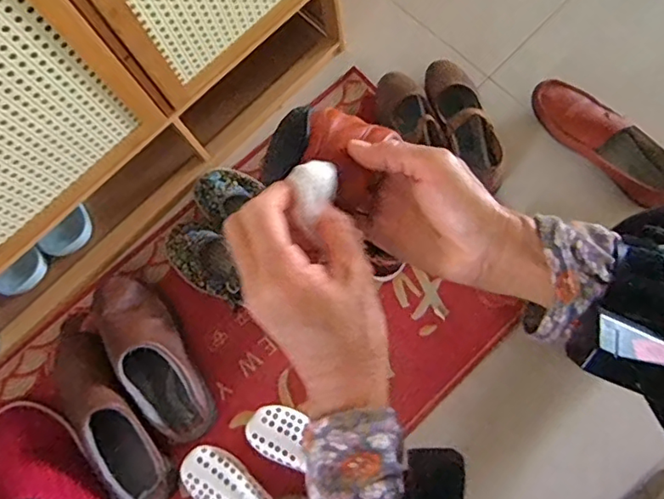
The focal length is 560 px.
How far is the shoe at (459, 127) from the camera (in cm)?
88.5
